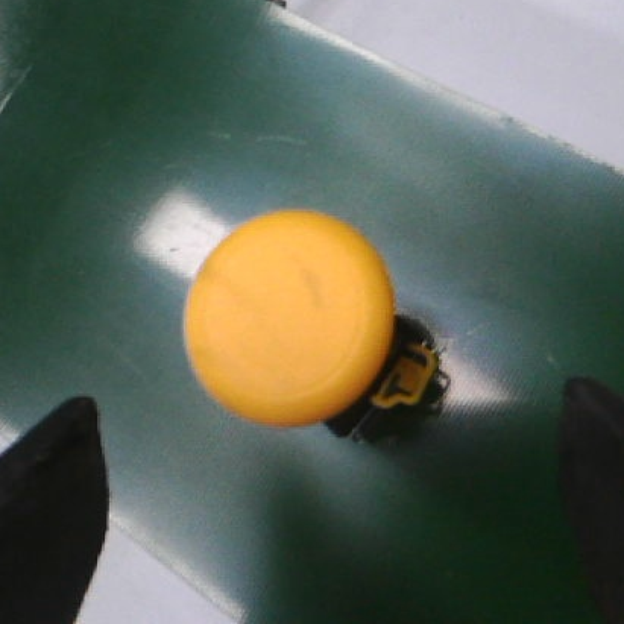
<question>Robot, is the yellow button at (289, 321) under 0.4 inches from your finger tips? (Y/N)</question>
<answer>N</answer>
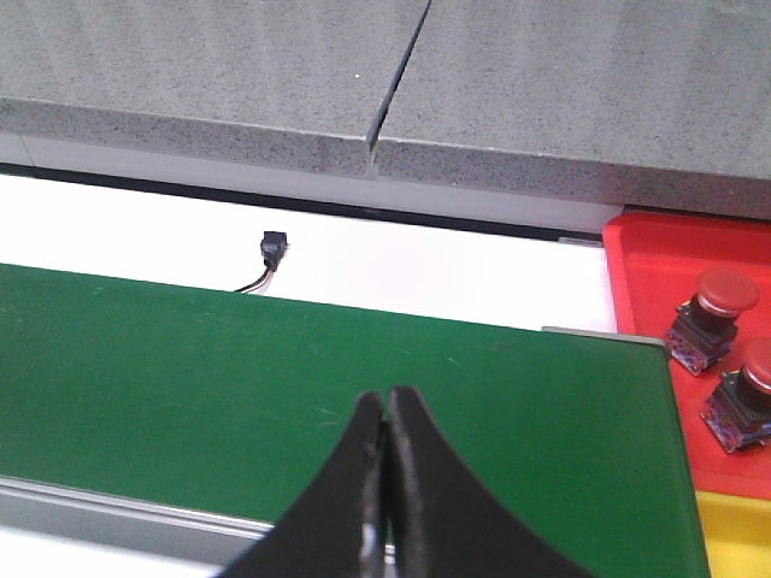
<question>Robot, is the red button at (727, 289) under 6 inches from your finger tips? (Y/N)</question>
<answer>N</answer>
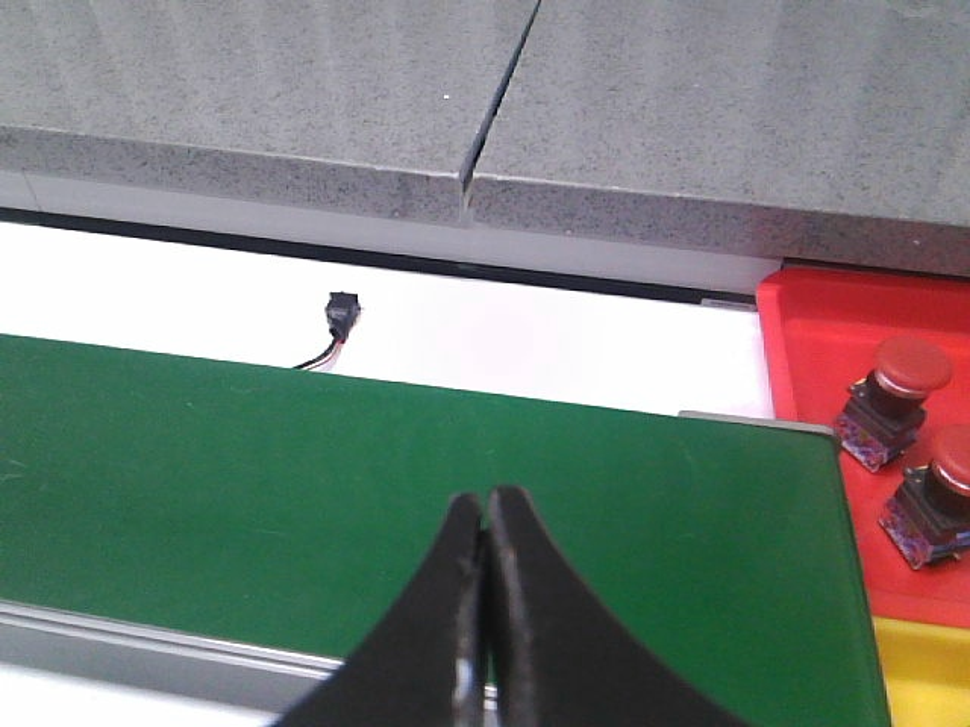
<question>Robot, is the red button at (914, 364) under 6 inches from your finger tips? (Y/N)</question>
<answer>N</answer>
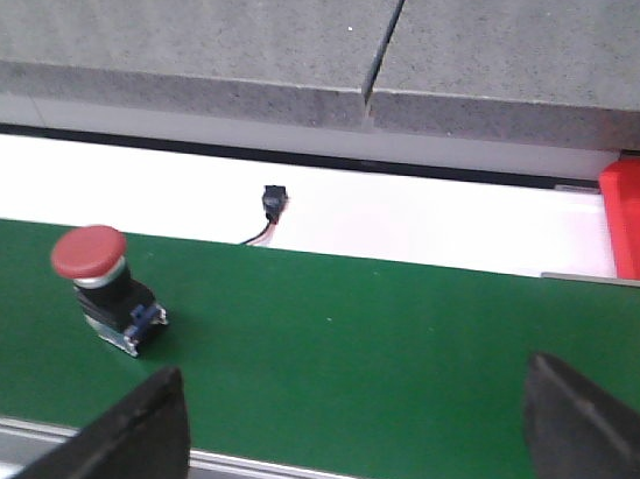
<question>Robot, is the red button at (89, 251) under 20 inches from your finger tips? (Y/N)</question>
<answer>Y</answer>
